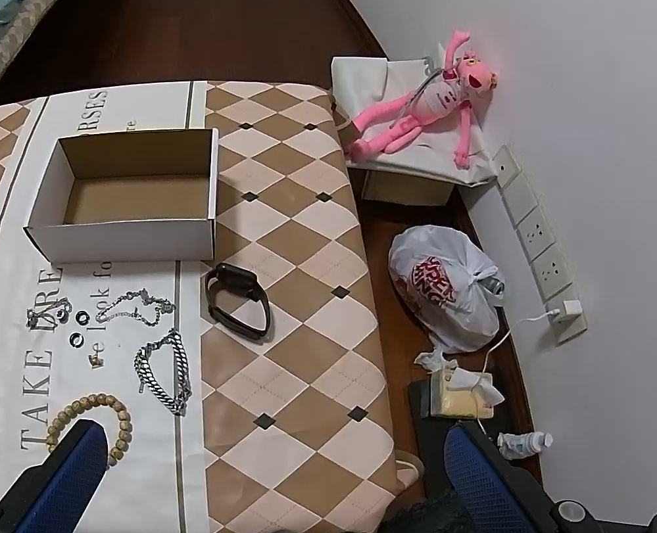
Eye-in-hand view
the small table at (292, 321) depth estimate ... 37.9 cm.
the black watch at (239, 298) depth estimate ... 37.8 cm.
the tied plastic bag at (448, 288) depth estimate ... 76.2 cm.
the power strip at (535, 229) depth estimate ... 77.4 cm.
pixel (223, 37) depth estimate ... 136.0 cm.
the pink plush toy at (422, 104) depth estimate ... 91.4 cm.
